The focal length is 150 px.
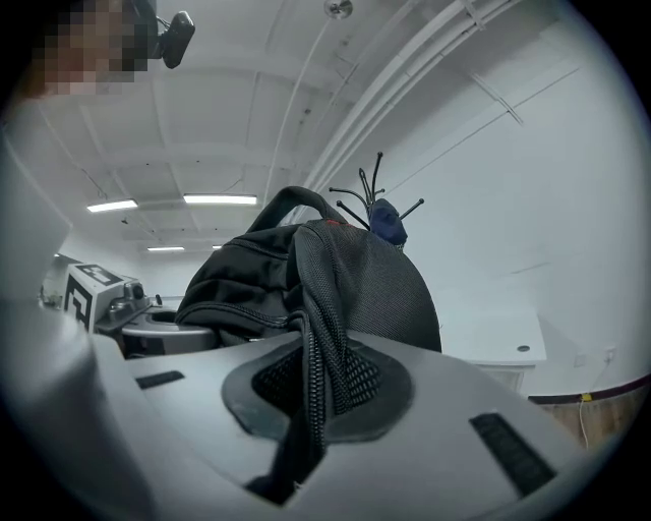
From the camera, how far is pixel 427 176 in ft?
3.778

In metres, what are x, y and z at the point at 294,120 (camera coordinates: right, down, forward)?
(-0.477, -2.063, 1.854)

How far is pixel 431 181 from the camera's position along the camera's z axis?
1125 millimetres

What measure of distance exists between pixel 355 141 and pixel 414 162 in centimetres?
66.7

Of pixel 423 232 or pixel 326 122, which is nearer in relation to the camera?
pixel 423 232

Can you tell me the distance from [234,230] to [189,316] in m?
5.040

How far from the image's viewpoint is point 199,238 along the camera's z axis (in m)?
4.181

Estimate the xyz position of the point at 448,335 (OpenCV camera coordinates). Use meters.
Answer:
(1.066, 0.686, 1.050)

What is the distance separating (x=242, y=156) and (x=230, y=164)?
290 millimetres

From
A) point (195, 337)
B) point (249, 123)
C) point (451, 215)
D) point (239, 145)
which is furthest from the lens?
point (239, 145)

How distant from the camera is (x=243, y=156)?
7.159 feet

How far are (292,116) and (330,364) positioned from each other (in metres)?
2.774

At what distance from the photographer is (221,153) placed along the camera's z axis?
198.5 cm

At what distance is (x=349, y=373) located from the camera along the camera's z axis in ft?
0.261

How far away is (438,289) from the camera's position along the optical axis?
1.151 metres

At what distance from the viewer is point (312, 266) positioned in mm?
111

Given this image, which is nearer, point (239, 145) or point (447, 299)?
point (447, 299)
